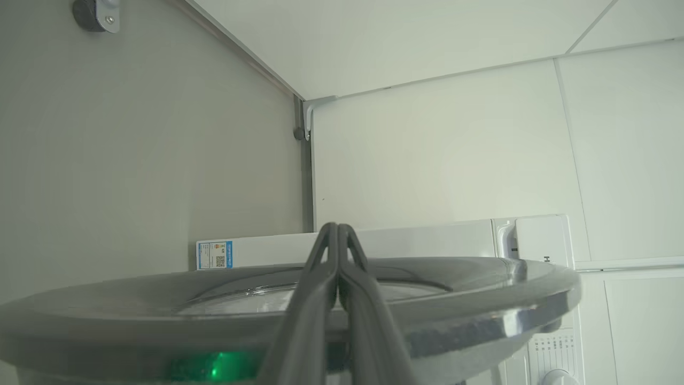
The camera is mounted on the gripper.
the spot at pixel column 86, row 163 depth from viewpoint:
45.9 centimeters
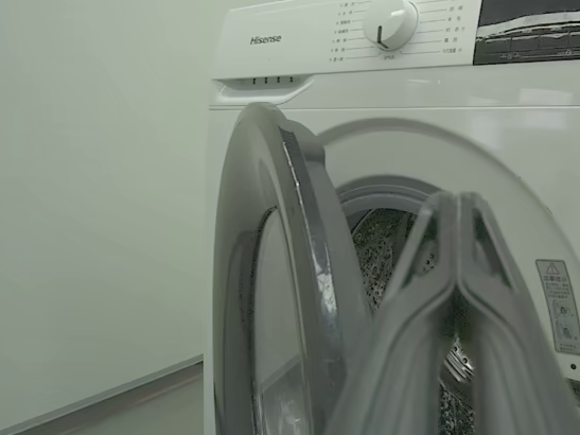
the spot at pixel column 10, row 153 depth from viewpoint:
99.5 centimeters
